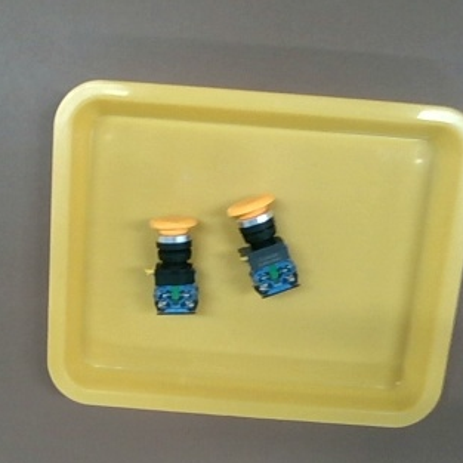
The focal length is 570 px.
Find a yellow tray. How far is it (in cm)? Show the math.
Position in the image: (373, 179)
Edge pixels: (52, 239), (460, 270)
Apparent size = √((460 - 52)² + (270 - 239)²) = 409 px
Actual size ≈ 33.1 cm
Depth = focal length · actual size / apparent size = 570 · 33.1 / 409 = 46.1 cm
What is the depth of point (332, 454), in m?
0.52
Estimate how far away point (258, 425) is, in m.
0.52
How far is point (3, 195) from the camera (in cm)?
48.4
